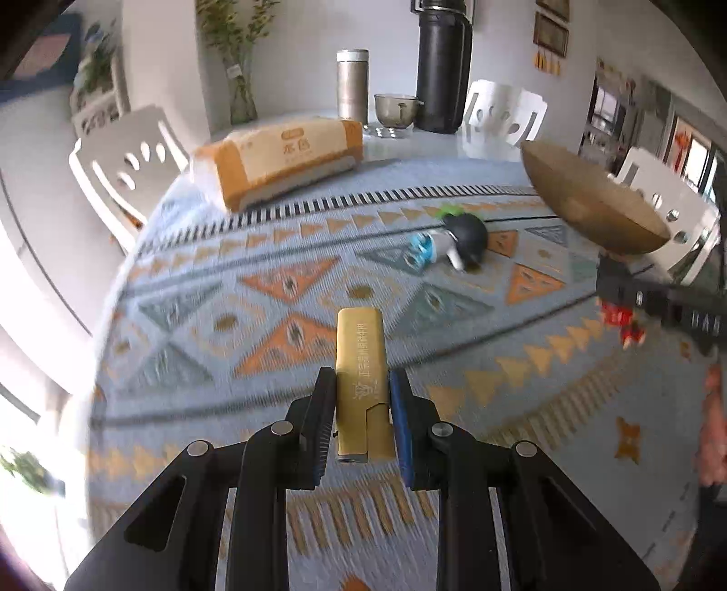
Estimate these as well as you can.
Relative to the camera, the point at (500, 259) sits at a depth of 229 millimeters.
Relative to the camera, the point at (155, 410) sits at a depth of 131 millimeters.
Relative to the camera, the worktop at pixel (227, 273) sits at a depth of 213 millimeters.
